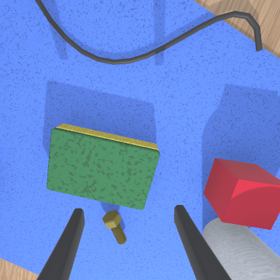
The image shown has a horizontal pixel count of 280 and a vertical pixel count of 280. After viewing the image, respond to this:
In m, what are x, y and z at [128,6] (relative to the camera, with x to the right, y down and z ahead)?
(-0.010, -0.113, 0.148)

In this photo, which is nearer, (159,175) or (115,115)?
(115,115)

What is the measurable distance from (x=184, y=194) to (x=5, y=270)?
0.931 feet

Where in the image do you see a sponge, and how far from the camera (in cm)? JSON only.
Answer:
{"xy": [100, 165], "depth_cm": 16.3}

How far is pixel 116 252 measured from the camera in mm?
229

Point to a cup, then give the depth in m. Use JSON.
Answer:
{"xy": [245, 253], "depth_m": 0.164}

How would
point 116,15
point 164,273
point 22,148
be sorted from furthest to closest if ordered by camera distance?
point 164,273 → point 22,148 → point 116,15

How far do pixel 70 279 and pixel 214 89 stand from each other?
31.0 cm

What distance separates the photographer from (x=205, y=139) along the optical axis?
186 millimetres

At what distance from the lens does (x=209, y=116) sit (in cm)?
17.9

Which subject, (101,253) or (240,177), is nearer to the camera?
(240,177)

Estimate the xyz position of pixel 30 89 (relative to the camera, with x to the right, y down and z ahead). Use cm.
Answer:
(-10.9, -5.1, 16.4)

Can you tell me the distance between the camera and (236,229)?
0.192 metres

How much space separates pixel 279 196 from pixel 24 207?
0.266 meters

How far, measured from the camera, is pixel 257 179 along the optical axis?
0.157 metres

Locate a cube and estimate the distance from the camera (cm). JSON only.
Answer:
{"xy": [245, 194], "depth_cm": 15.5}

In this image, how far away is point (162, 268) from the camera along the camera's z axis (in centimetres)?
23.9

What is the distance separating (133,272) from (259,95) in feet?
0.861

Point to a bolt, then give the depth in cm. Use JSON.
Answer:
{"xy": [114, 224], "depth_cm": 19.2}

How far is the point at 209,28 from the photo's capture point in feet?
0.511

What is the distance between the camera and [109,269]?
0.782 feet
